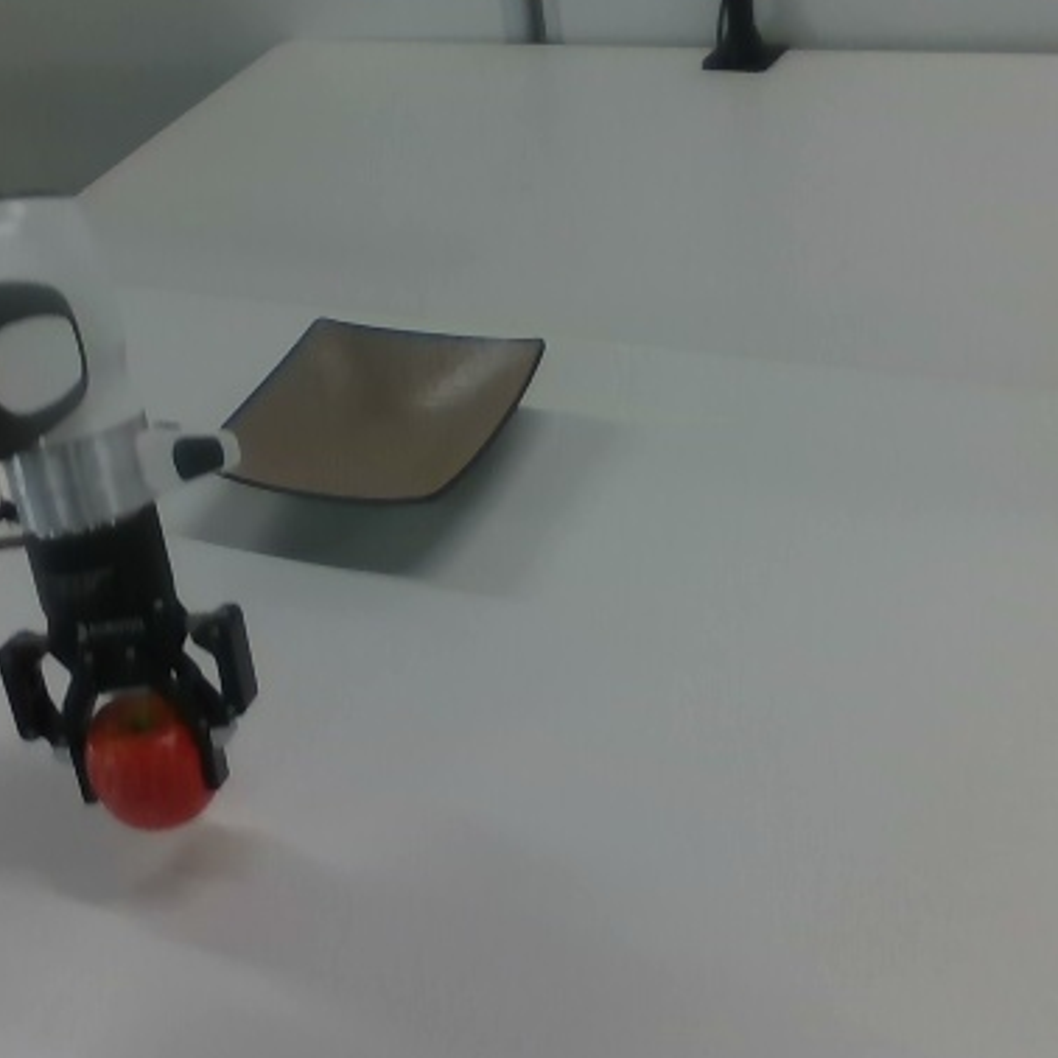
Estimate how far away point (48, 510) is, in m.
0.895
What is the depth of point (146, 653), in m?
0.937
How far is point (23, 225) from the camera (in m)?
0.863
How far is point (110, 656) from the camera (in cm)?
94.7
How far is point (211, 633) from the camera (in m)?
0.930
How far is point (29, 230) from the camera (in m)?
0.864
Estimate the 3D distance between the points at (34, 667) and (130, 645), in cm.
6.8
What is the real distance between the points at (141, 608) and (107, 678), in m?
0.050
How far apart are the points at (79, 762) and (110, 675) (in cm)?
6.0
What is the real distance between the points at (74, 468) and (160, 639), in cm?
11.4
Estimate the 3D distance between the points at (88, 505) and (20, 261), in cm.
13.4
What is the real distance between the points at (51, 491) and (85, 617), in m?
0.074
